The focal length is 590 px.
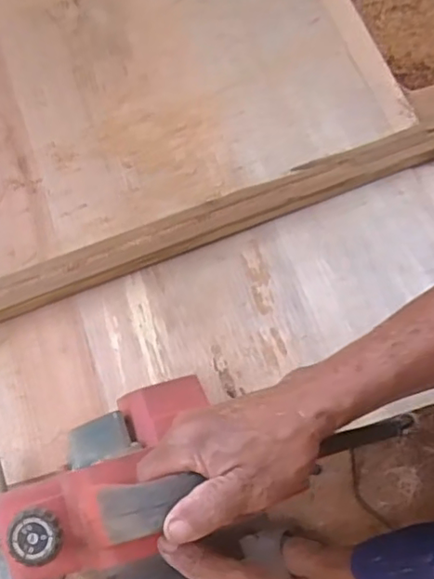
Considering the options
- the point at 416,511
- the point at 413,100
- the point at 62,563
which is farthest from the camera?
the point at 416,511

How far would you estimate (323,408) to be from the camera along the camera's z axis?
387 millimetres

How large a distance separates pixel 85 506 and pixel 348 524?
89.7cm

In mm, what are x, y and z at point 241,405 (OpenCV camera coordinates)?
(14, 80, 399)

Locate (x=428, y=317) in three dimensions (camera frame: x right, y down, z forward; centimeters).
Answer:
(13.3, 2.1, 41.1)

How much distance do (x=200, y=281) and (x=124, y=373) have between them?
0.120 metres

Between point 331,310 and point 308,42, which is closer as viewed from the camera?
point 331,310

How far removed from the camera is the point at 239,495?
0.362m

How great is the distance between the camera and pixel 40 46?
2.243ft

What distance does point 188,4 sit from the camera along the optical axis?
2.401 ft

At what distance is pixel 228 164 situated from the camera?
2.135 ft

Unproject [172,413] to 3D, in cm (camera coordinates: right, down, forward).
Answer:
(-3.8, 10.1, 46.6)

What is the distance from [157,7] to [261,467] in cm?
57.4

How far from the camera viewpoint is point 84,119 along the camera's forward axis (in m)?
0.652

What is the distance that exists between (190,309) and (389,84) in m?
0.362

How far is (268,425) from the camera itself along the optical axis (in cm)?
38.1

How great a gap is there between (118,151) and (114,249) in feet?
0.429

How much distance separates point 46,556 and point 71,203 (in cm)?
35.6

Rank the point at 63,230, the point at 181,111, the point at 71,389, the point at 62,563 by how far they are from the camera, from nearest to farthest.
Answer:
the point at 62,563 < the point at 71,389 < the point at 63,230 < the point at 181,111

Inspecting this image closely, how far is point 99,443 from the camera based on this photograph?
438 mm

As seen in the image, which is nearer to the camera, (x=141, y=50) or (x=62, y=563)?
(x=62, y=563)

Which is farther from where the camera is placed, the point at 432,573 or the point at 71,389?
the point at 432,573

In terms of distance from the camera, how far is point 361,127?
69.4cm
